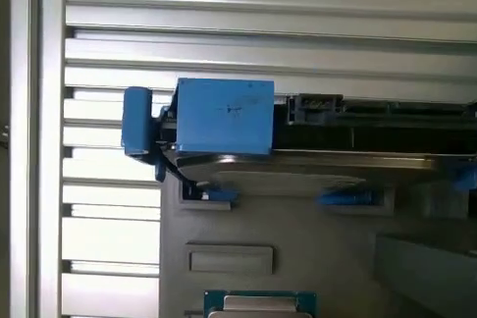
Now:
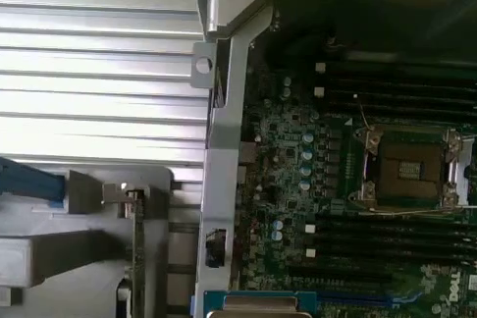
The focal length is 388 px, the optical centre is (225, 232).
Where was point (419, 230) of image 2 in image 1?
out of view
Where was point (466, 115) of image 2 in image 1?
out of view
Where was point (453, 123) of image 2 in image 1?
out of view
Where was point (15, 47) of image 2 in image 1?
out of view
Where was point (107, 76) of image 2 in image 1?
[399, 14]
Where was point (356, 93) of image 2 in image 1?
out of view
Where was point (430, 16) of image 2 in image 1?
out of view
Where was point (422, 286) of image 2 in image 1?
out of view
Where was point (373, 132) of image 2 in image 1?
out of view
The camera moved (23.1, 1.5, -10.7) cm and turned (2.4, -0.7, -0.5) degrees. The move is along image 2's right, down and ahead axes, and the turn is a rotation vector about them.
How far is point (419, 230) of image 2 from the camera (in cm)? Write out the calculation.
Match in image 1: out of view, so can't triangulate
Estimated depth: about 34.1 cm
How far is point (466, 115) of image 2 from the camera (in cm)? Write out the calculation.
Match in image 1: out of view, so can't triangulate
Estimated depth: about 33.6 cm
